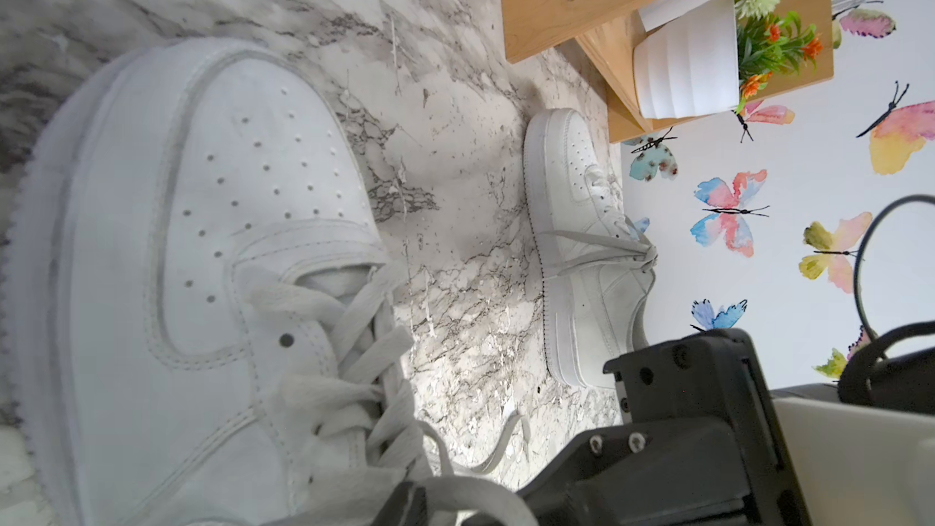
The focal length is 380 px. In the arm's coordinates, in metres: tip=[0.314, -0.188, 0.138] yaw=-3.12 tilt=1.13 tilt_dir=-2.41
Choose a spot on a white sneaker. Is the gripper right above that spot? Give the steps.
White sneaker: at (598, 260)
Where the gripper would land: (405, 478)
Offset right in the image ≈ 0.270 m
Offset up in the image ≈ 0.115 m
Image right, in the arm's axes = (cos(yaw), sin(yaw)) = (cos(-3.12), sin(-3.12)) = (-1.000, -0.022)
Image up, in the arm's axes = (-sin(yaw), cos(yaw)) = (0.022, -1.000)
Move = offset right × image right + offset up × image up = 0.270 × (-1.000, -0.022) + 0.115 × (0.022, -1.000) = (-0.267, -0.121) m
Target = tip + move = (0.314, -0.188) + (-0.267, -0.121) = (0.047, -0.309) m
Distance to move = √((-0.267)² + (-0.121)²) = 0.293 m
Lined up (within 0.02 m)? 0.293 ≥ 0.02, so no
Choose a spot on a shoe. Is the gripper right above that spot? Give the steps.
Shoe: at (205, 342)
Where the gripper would land: (405, 478)
Offset right in the image ≈ -0.040 m
Offset up in the image ≈ 0.038 m
Image right, in the arm's axes = (cos(yaw), sin(yaw)) = (cos(-3.12), sin(-3.12)) = (-1.000, -0.022)
Image up, in the arm's axes = (-sin(yaw), cos(yaw)) = (0.022, -1.000)
Move = offset right × image right + offset up × image up = -0.040 × (-1.000, -0.022) + 0.038 × (0.022, -1.000) = (0.041, -0.037) m
Target = tip + move = (0.314, -0.188) + (0.041, -0.037) = (0.355, -0.225) m
Distance to move = √(0.041² + (-0.037)²) = 0.055 m
Lined up (within 0.02 m)? 0.055 ≥ 0.02, so no
